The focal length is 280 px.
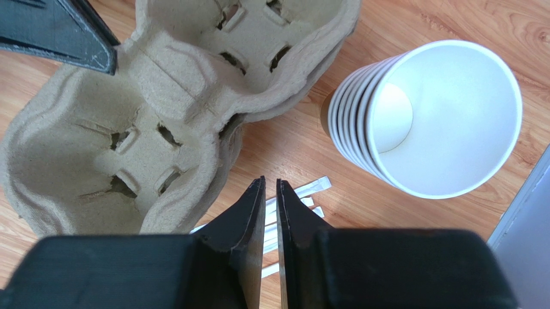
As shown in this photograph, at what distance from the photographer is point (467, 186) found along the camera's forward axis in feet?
0.52

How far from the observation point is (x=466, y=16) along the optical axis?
12.28 inches

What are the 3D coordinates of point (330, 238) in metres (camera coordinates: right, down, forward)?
(0.007, 0.011, 0.035)

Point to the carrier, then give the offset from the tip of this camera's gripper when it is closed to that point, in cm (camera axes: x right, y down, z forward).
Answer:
[161, 110], offset (-5.4, -3.9, -1.1)

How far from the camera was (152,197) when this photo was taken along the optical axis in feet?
0.57

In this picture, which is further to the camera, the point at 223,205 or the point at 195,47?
the point at 223,205

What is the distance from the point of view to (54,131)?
0.491 ft

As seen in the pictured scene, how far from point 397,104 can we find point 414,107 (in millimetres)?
15

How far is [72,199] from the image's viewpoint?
0.15 metres

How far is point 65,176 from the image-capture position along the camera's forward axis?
160 mm

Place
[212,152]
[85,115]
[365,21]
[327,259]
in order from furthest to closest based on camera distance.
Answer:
[365,21], [85,115], [212,152], [327,259]

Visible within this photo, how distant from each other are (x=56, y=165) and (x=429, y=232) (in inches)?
7.46

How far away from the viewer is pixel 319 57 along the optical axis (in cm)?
13.0

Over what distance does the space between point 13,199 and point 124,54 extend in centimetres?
9.4

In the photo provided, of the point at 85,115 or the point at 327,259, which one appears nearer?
the point at 327,259

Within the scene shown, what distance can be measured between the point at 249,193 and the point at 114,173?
10.5 centimetres

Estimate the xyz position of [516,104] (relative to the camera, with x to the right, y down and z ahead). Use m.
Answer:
(0.136, -0.027, 0.152)

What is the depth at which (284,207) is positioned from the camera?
101 mm
